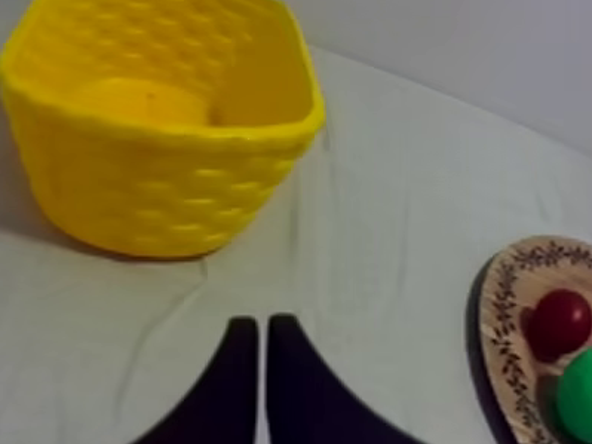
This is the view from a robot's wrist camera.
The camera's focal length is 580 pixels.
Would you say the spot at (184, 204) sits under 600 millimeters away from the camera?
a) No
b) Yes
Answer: b
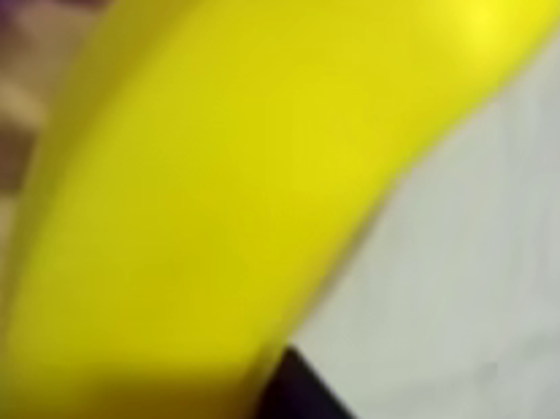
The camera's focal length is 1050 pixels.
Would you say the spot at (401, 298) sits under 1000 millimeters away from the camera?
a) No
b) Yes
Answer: b
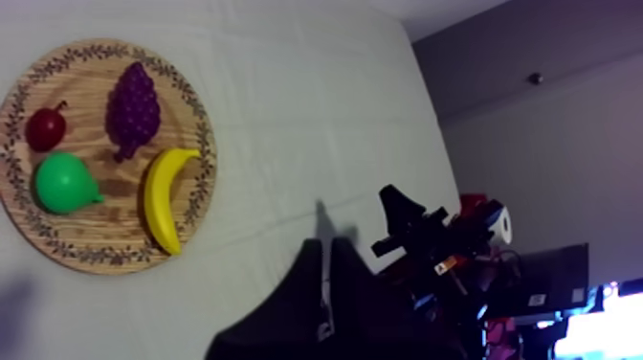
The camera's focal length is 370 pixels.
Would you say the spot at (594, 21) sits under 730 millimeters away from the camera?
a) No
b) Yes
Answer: a
